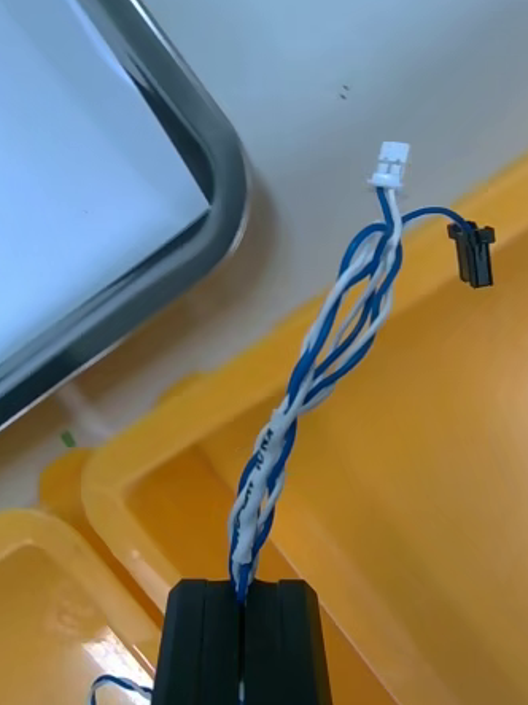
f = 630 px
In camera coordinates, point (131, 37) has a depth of 20.1cm.
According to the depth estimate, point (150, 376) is 27.5cm from the camera.
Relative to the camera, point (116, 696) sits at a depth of 32.5cm.
